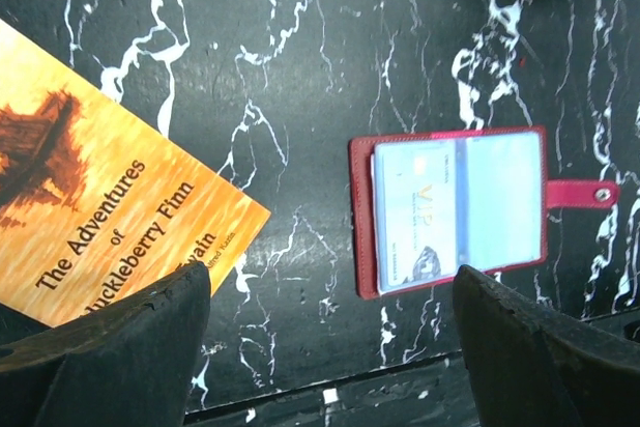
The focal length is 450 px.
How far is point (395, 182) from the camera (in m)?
0.282
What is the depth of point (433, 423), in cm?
33.8
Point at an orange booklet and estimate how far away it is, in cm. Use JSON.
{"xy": [65, 206], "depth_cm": 20.6}
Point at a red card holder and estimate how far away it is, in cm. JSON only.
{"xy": [592, 195], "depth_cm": 34.0}
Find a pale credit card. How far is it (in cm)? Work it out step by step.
Position in the image: (413, 165)
Edge pixels: (413, 142), (419, 284)
Apparent size = √((419 − 413)² + (284 − 142)²) = 142 px
True size ≈ 9.3 cm
Distance from the camera = focal length × true size / apparent size = 450 × 9.3 / 142 = 29.5 cm
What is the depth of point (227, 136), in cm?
25.0
